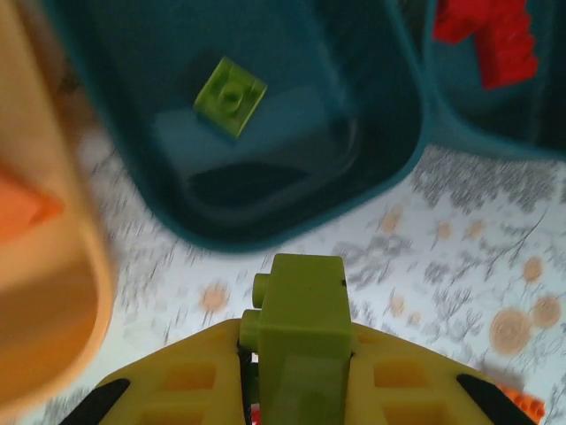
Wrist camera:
the green lego @ (231, 95) depth value ... 8 in
